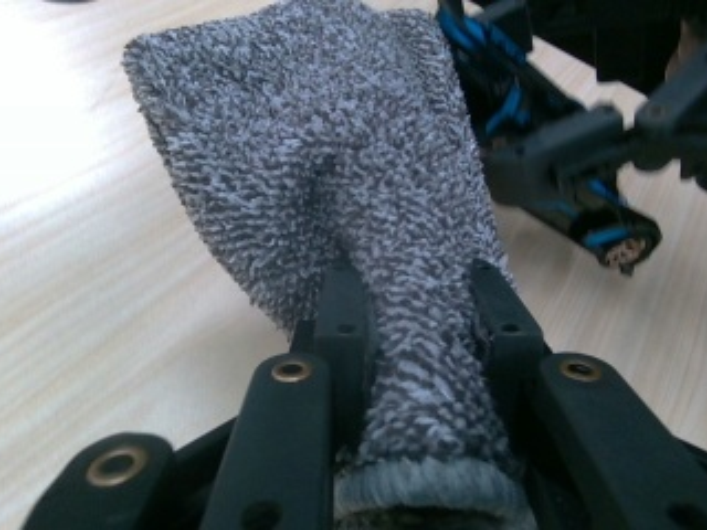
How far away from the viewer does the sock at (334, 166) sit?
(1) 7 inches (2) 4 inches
2
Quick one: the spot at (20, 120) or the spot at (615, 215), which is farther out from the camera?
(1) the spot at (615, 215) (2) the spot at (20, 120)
2
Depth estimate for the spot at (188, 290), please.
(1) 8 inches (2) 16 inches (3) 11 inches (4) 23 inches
1
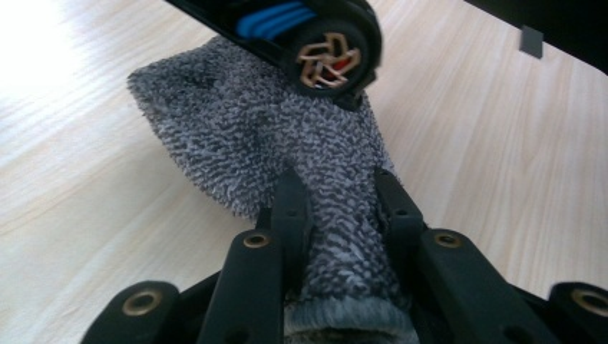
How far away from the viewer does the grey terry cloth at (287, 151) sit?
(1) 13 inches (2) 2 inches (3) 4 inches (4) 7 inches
3
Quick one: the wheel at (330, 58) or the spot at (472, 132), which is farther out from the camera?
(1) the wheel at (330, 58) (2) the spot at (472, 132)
2
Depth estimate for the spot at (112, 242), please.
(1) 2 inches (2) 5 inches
2
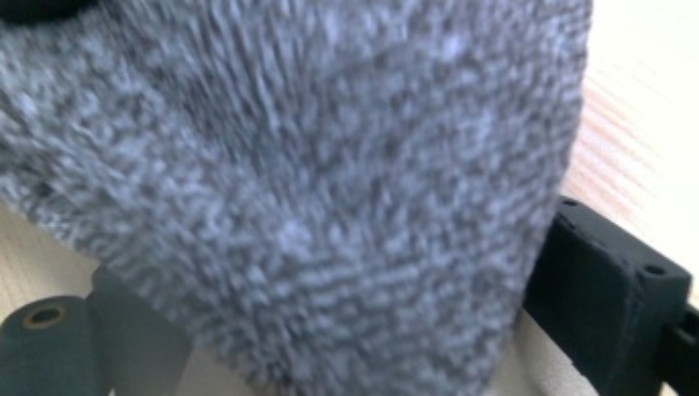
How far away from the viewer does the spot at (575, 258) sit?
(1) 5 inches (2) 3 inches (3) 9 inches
2
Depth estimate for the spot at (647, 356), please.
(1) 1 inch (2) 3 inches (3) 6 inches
2
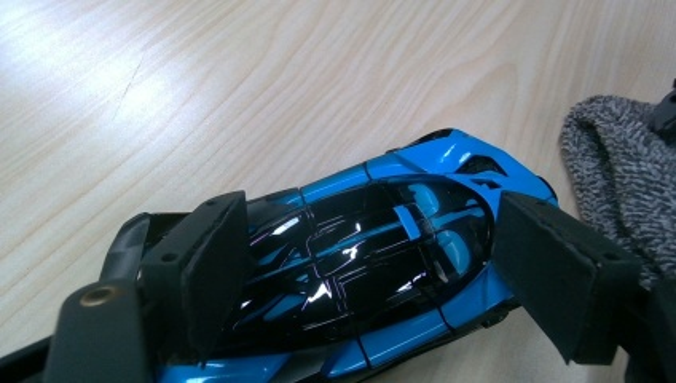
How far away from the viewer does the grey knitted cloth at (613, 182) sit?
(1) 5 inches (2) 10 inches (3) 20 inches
1
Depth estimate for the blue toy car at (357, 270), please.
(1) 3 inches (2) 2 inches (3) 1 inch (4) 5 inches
1
